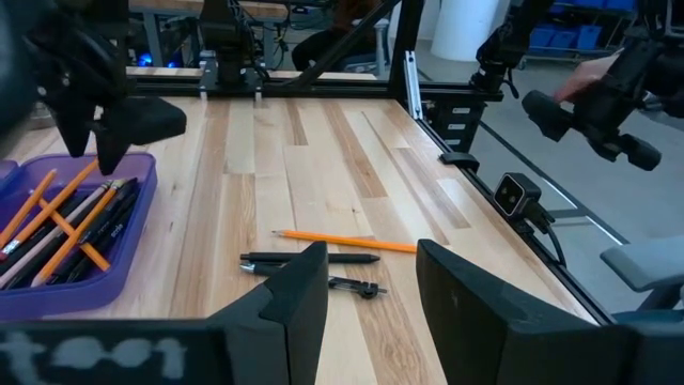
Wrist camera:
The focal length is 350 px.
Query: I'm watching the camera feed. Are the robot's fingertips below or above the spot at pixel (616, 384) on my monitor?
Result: Above.
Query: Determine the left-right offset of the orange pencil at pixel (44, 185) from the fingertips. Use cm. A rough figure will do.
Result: 35 cm to the left.
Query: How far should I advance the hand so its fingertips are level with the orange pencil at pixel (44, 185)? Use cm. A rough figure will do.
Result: Roughly 27 cm.
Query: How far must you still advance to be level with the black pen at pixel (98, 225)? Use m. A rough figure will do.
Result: Roughly 0.22 m.
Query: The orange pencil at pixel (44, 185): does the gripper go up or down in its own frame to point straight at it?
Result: Down.
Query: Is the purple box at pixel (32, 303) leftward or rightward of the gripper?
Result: Left.
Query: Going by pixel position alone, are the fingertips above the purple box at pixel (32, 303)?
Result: Yes.
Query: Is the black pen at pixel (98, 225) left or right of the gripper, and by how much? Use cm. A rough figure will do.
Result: 26 cm to the left.
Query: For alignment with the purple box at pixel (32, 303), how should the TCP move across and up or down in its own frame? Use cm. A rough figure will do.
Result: 25 cm to the left and 11 cm down.
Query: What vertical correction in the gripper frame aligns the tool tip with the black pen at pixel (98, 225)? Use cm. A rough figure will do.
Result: 9 cm down.
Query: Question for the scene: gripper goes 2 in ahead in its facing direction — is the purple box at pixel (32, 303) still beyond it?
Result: Yes.
